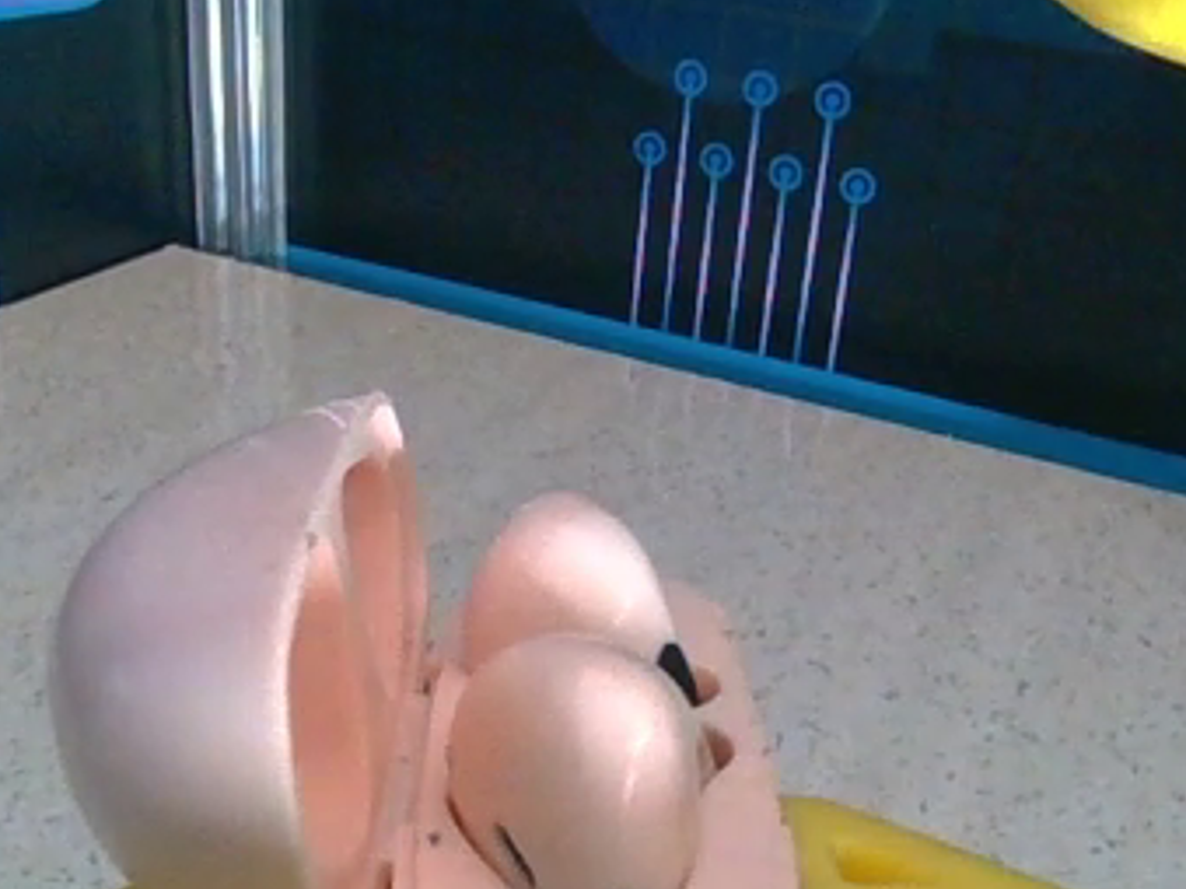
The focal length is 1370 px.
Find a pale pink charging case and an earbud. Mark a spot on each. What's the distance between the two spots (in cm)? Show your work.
Pale pink charging case: pixel (253, 694), depth ≈ 5.7 cm
Earbud: pixel (579, 764), depth ≈ 6.4 cm
Difference across the image ≈ 1.4 cm
Depth difference = 6.4 − 5.7 = 0.7 cm
Straight-line distance = √(difference across the image² + depth difference²) = √(1.4² + 0.7²) = 1.6 cm
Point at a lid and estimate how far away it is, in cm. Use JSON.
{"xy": [246, 621], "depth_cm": 6.1}
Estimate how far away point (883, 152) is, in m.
0.647
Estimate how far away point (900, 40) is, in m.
0.627
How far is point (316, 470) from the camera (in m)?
0.075
